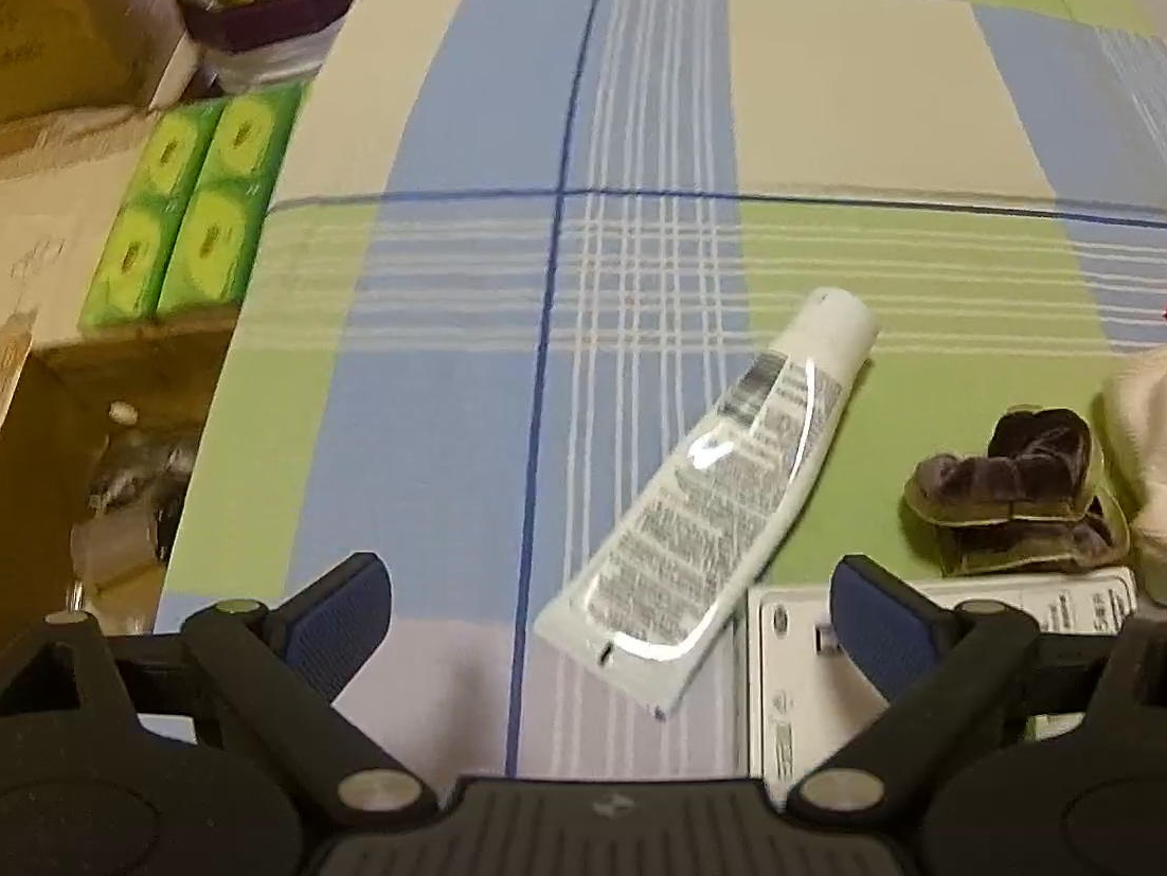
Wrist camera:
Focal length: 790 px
Q1. Can the hand, opened 20 millimetres, get around the white tube? Return a boolean.
A1. false

